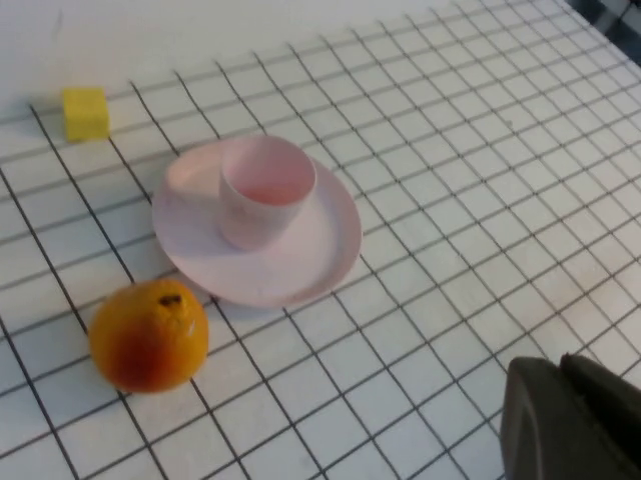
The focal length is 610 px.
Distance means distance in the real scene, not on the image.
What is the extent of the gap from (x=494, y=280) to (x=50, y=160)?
1.382 ft

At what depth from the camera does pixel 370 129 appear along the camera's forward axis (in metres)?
0.665

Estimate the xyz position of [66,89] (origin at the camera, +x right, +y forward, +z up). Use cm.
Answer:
(-22.7, 54.4, 13.9)

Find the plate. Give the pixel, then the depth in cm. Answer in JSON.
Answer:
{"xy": [305, 262], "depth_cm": 54.0}

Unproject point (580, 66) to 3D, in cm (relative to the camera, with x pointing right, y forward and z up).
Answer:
(35.9, 85.7, 25.1)

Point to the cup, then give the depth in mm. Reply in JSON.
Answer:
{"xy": [264, 190], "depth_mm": 534}

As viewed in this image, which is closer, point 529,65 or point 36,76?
point 36,76

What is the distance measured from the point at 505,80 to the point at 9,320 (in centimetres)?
63.3

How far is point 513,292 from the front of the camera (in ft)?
1.942

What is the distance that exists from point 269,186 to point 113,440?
237mm

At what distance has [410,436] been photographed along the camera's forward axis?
47.9 centimetres

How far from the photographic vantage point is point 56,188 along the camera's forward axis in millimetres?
520

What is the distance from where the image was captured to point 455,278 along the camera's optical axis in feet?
1.906

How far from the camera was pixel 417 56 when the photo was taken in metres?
0.764

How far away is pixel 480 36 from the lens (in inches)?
32.62

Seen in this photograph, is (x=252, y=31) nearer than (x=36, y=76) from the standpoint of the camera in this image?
No

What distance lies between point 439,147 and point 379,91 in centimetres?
9.8

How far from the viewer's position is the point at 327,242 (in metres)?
0.559

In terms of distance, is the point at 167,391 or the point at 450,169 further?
the point at 450,169
